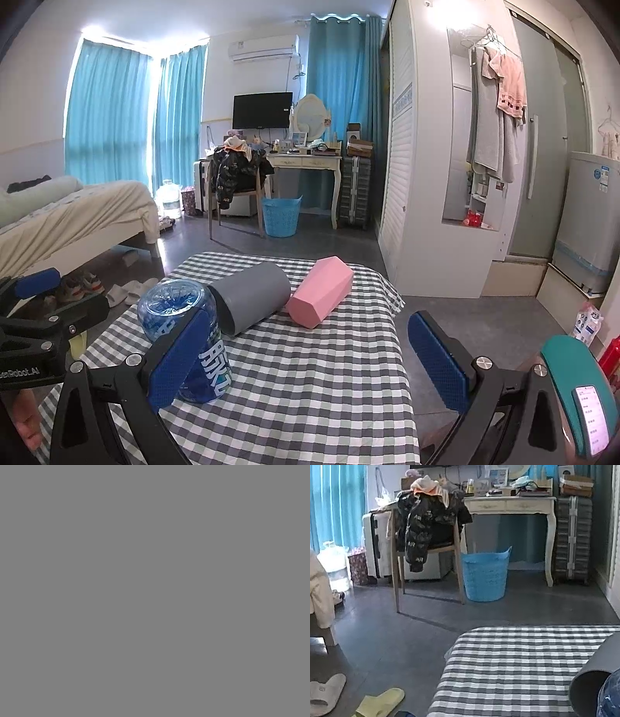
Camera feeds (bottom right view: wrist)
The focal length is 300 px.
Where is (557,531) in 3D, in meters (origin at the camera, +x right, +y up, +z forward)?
(0.688, 0.463, 2.174)

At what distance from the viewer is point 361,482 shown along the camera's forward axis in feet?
9.864

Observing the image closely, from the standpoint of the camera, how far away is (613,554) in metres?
1.793

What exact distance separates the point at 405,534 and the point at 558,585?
4.130ft

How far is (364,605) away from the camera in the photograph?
86.46 inches

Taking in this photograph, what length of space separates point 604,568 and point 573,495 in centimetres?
61.3

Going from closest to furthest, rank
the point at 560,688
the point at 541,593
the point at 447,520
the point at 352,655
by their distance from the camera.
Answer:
the point at 560,688
the point at 352,655
the point at 447,520
the point at 541,593

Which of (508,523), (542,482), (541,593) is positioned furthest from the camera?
(508,523)

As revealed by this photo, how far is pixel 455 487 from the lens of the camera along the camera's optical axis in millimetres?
2625

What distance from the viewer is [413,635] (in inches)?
63.76

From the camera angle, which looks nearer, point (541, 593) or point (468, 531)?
point (541, 593)

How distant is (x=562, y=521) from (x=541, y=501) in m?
0.226

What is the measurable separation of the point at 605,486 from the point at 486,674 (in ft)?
7.774

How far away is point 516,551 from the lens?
2.666 meters

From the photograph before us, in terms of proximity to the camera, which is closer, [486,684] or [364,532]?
[486,684]

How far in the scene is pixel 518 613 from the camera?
180.9 centimetres

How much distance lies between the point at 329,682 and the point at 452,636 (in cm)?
68.9

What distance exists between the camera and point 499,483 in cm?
241.3

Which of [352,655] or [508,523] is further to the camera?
[508,523]

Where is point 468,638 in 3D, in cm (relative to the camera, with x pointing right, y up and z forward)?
(0.5, -7.2, 44.8)

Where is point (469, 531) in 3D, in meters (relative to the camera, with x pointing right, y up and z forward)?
(0.032, 0.542, 2.680)

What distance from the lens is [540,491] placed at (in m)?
2.142

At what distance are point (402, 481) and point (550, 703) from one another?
2472 mm
